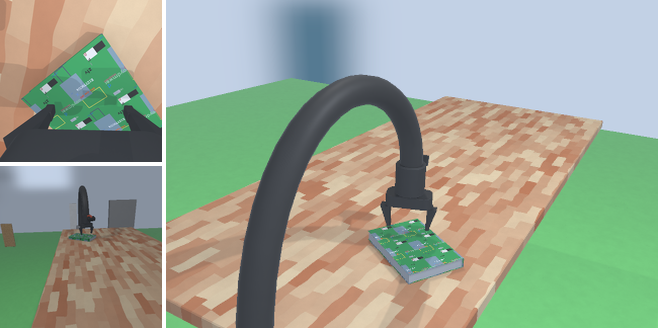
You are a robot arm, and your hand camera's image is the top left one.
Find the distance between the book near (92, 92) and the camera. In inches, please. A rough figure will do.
6
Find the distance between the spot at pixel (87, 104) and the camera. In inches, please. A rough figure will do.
6
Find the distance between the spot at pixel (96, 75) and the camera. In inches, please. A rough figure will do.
5
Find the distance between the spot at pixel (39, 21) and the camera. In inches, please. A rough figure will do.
5
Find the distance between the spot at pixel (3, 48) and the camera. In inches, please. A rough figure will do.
6
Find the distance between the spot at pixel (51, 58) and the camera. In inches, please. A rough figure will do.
6
